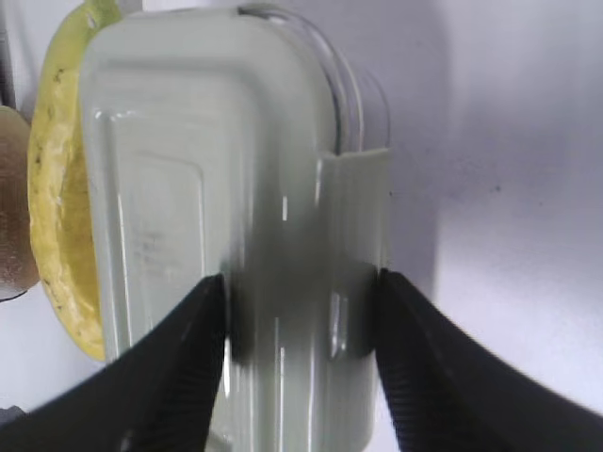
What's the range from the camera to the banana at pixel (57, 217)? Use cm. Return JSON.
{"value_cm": 23.1}
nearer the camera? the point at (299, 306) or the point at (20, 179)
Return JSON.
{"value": "point at (299, 306)"}
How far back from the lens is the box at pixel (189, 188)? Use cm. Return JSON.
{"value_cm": 11.4}
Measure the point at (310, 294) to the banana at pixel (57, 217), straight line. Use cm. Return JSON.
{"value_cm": 18.0}
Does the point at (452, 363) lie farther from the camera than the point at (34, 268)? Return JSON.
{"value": false}
